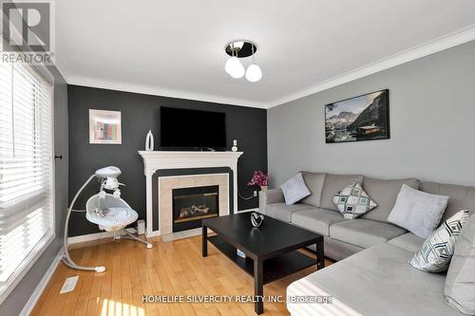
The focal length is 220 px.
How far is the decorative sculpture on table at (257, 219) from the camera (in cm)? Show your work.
Endpoints: (256, 211), (256, 227)
Actual size ≈ 17.0 cm
Size in the image = 227 − 211 = 16 px
Distance = focal length × actual size ÷ size in the image = 220 × 17.0 ÷ 16 = 233.8 cm
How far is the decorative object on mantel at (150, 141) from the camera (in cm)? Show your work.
Endpoints: (149, 130), (149, 151)
Actual size ≈ 33.5 cm
Size in the image = 151 − 130 = 21 px
Distance = focal length × actual size ÷ size in the image = 220 × 33.5 ÷ 21 = 351.0 cm
